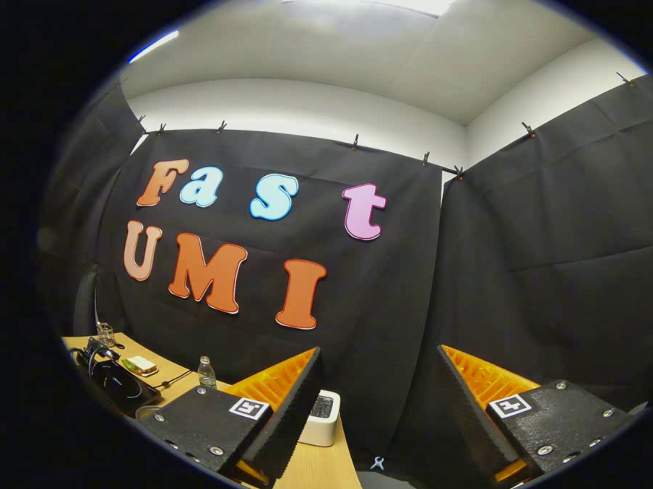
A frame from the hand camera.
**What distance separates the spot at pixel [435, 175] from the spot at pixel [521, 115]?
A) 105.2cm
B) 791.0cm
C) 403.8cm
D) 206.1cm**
A

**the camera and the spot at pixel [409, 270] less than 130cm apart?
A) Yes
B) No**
A

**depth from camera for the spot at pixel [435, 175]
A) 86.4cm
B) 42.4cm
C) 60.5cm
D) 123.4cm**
A

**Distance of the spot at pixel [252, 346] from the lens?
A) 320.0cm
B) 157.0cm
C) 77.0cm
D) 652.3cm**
C

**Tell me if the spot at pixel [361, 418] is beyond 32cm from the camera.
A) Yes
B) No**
A

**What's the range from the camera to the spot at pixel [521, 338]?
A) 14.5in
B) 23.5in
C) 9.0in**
A

